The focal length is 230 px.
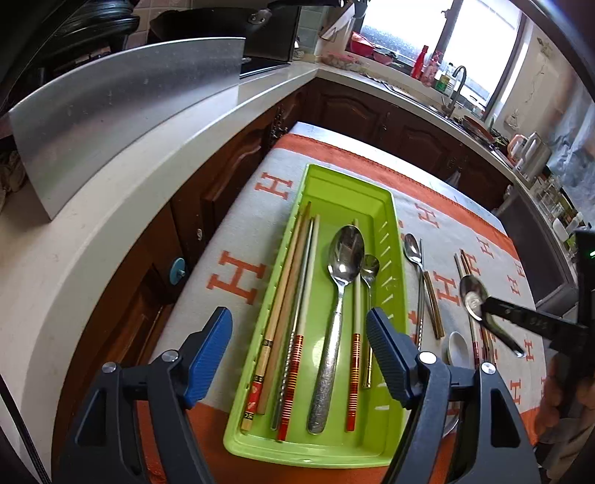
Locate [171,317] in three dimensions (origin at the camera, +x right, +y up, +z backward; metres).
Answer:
(-0.108, -0.057, -0.172)

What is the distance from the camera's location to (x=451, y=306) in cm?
24.6

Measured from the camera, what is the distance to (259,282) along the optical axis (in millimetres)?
212

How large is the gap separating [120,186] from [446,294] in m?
0.367

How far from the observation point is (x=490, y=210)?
0.886 meters

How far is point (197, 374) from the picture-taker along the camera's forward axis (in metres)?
0.069

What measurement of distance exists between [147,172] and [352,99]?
0.880 m

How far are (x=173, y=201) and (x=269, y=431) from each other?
0.759ft

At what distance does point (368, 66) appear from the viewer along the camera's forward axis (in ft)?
3.172

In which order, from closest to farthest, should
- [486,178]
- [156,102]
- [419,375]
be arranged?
[419,375], [156,102], [486,178]

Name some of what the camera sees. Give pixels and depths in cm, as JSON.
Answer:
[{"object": "large steel spoon", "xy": [340, 283], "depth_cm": 22.1}, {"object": "pale counter", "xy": [112, 231], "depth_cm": 10.9}, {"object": "small spoon", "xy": [370, 268], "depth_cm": 23.6}, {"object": "white ceramic spoon", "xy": [457, 346], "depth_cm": 20.9}, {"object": "H-patterned cloth", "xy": [238, 279], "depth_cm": 20.8}, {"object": "green slotted tray", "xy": [396, 231], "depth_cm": 23.3}]

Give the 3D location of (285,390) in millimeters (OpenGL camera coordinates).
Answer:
(-8, -106, -152)

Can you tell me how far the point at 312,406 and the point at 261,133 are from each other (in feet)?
1.570

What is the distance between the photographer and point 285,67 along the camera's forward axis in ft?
1.719

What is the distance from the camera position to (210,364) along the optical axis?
81mm

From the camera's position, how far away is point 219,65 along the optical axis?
22.1 cm

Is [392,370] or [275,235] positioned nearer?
[392,370]

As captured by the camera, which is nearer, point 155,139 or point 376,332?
point 376,332
